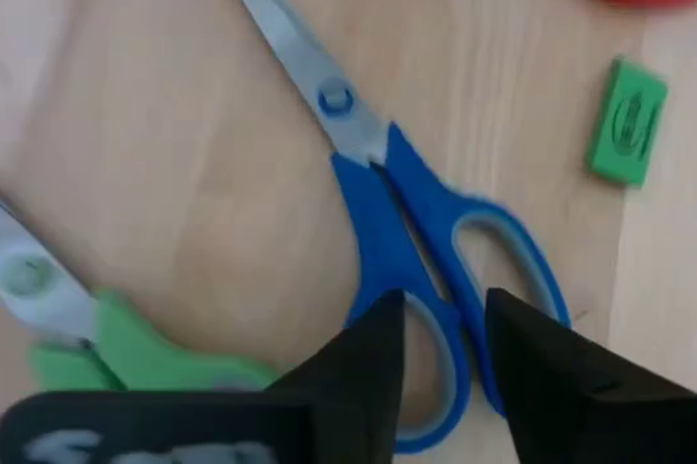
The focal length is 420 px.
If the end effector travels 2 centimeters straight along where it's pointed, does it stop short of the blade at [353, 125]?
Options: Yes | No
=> Yes
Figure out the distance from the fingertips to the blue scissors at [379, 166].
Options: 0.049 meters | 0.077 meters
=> 0.049 meters
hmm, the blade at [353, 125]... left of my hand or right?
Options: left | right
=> left
